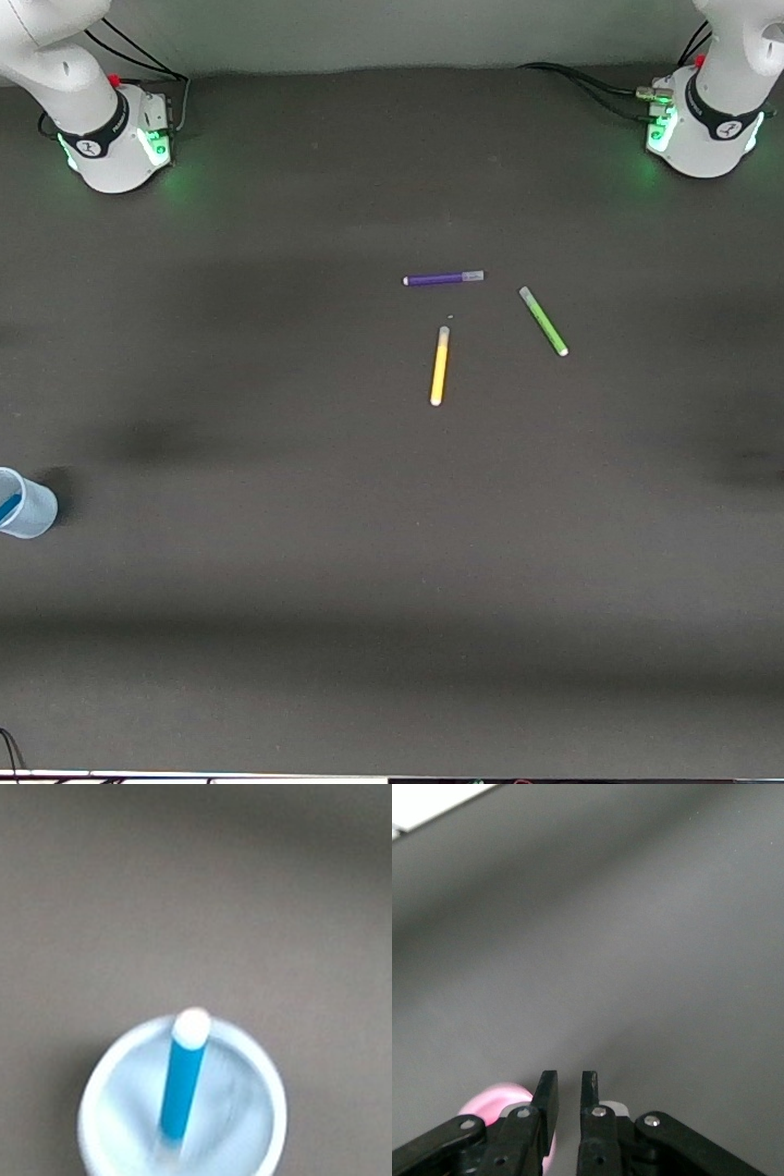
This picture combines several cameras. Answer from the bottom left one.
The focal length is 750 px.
less depth (the cup at pixel (231,1149) vs the marker at pixel (183,1080)) = the marker
distance from camera to point (275,926) = 17.2 inches
camera-to-point (131,1115) distance = 15.9 inches
viewer distance to point (1,1151) = 15.9 inches
lens-to-point (124,1023) distance = 16.5 inches
